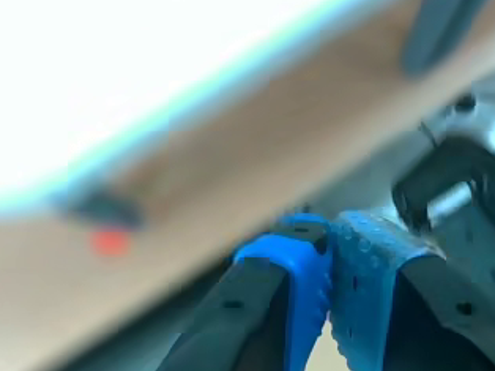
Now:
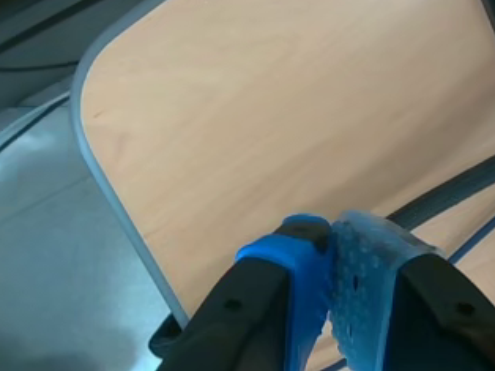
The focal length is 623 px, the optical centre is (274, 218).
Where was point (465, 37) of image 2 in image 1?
out of view
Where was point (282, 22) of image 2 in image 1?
out of view
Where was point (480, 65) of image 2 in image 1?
out of view
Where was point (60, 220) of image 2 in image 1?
out of view
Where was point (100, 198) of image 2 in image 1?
out of view
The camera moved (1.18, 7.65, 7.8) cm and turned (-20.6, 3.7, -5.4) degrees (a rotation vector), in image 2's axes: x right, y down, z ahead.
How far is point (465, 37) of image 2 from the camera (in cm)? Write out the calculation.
Same point in image 1: out of view, so can't triangulate
Estimated depth ≈ 35.5 cm
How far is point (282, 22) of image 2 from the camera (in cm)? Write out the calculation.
Same point in image 1: out of view, so can't triangulate
Estimated depth ≈ 34.8 cm
